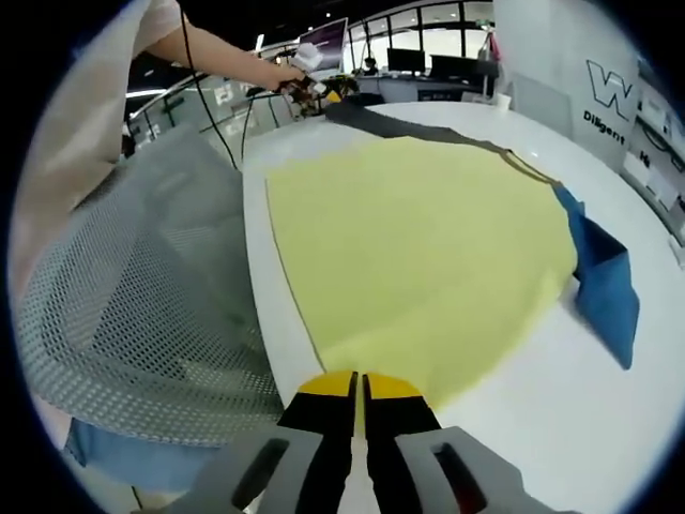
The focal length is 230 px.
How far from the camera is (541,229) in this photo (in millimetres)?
194

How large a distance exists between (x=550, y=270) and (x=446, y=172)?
188mm

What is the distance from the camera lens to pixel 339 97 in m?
0.483

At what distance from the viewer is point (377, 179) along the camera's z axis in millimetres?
276

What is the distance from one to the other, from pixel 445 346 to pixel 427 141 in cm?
36.3

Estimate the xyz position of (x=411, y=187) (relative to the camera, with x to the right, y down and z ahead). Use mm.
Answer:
(67, -97, 256)

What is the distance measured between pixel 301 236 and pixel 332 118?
0.475m

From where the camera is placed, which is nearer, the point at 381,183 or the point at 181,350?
the point at 181,350

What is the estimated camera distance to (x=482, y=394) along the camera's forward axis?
0.111m

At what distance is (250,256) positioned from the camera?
215 mm

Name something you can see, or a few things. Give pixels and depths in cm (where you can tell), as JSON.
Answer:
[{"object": "blue sleeve", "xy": [605, 283]}, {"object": "shirt", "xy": [416, 245], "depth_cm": 19.5}]

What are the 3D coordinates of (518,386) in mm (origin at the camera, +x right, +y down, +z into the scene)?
(109, 79, 108)

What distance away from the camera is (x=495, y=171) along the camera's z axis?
27.3 centimetres

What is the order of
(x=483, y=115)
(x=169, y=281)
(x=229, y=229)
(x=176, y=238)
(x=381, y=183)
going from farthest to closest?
(x=483, y=115)
(x=381, y=183)
(x=229, y=229)
(x=176, y=238)
(x=169, y=281)

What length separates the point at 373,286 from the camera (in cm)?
17.4

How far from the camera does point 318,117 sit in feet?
1.892

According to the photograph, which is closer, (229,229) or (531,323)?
(531,323)

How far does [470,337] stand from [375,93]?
2.911 m
